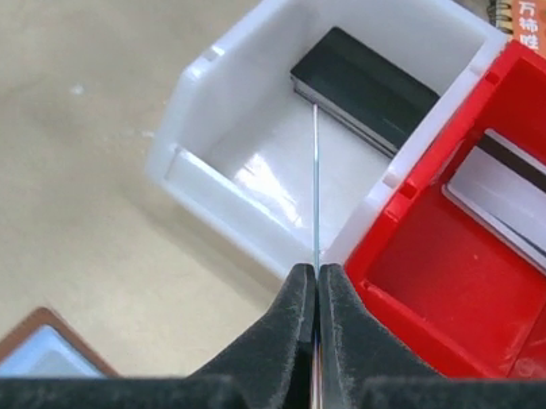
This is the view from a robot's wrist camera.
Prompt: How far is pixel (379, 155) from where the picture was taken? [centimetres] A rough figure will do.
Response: 38 centimetres

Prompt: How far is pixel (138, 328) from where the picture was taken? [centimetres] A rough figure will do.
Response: 32 centimetres

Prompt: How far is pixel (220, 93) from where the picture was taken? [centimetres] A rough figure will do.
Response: 32 centimetres

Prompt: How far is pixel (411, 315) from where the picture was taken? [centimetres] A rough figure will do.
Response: 28 centimetres

